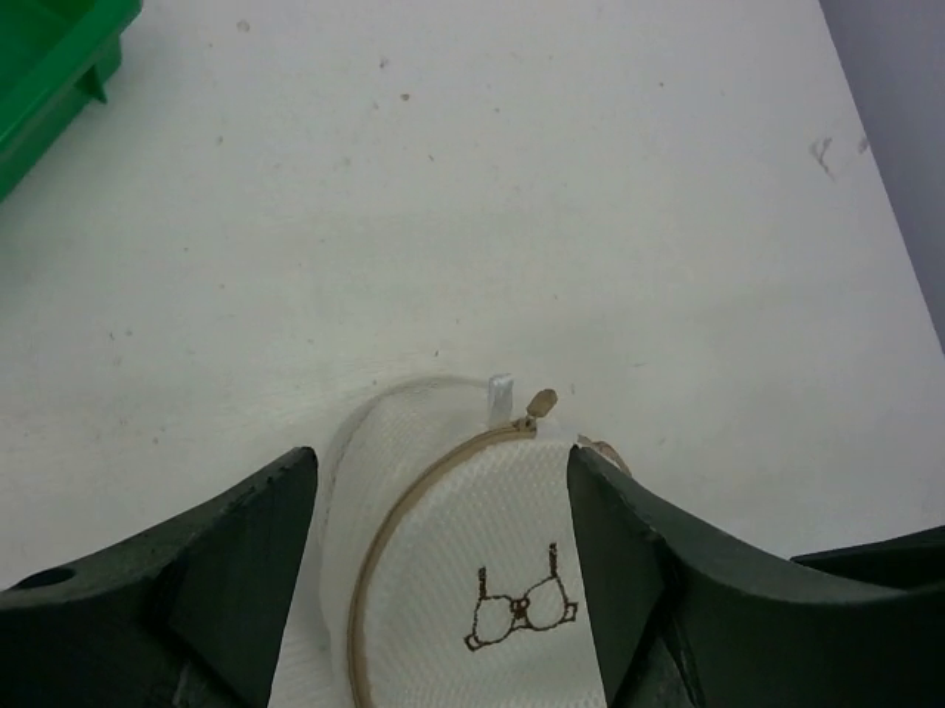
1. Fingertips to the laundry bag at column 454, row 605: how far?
~4.6 inches
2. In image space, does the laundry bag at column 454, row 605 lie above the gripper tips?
no
